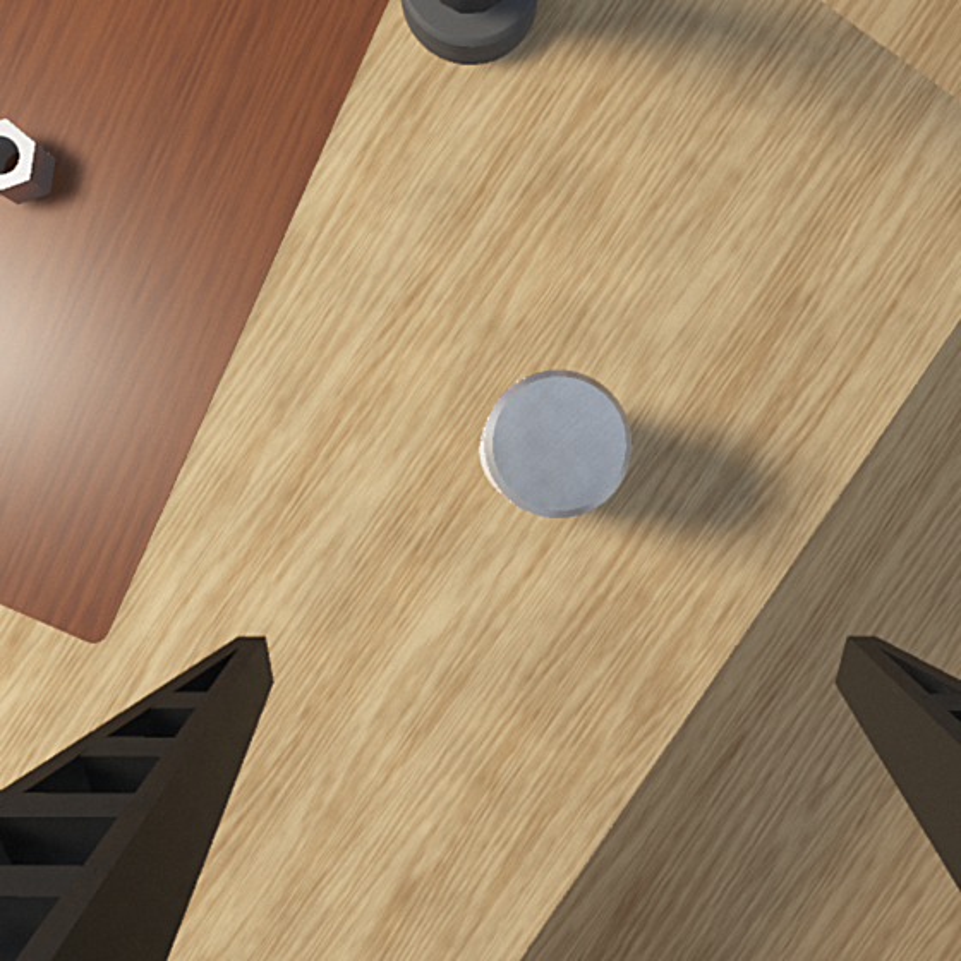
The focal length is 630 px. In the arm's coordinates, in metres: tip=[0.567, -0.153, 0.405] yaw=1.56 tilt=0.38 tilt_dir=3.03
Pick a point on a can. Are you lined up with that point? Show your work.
Can: pixel (556, 443)
Where the gripper would land: (489, 515)
Error right in the picture ~ 0.030 m
Error up in the picture ~ 0.043 m
Picture right, in the arm's axes = (cos(yaw), sin(yaw)) = (cos(1.56), sin(1.56)) = (0.011, 1.000)
Picture up, in the arm's axes = (-sin(yaw), cos(yaw)) = (-1.000, 0.011)
Move = error right * picture right + error up * picture up = 0.030 * (0.011, 1.000) + 0.043 * (-1.000, 0.011) = (-0.043, 0.030) m
Goal = tip + move = (0.567, -0.153) + (-0.043, 0.030) = (0.524, -0.123) m
Distance to move = sqrt((-0.043)**2 + 0.030**2) = 0.052 m
Lined up (within 0.02 m)? 0.052 >= 0.02, so no
